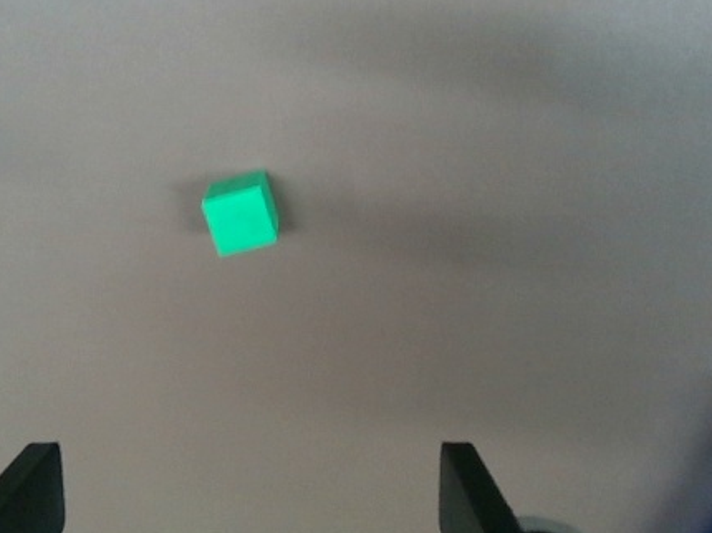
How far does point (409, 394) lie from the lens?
1.454ft

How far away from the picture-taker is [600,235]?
40.1 cm

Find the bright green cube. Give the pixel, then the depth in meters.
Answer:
(240, 214), 0.348 meters

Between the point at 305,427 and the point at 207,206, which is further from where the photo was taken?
the point at 305,427

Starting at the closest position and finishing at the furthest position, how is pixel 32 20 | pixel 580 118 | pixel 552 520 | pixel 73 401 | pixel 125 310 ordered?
pixel 32 20 → pixel 580 118 → pixel 125 310 → pixel 73 401 → pixel 552 520

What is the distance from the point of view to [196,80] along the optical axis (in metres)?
0.34

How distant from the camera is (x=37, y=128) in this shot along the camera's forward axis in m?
0.35

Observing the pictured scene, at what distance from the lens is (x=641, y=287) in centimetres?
41.8

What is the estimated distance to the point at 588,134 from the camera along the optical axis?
0.37 meters

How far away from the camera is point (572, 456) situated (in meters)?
0.47

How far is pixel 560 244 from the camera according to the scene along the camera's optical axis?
0.40 metres

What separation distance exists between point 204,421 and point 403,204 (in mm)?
205

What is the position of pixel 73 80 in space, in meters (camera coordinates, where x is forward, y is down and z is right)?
(0.340, -0.104, -0.157)

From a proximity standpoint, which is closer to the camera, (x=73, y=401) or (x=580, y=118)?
(x=580, y=118)

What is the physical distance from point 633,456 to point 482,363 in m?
0.14

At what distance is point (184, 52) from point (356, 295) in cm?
17.9

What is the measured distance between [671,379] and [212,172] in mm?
330

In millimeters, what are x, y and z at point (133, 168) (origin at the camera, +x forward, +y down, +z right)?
(364, -58, -131)
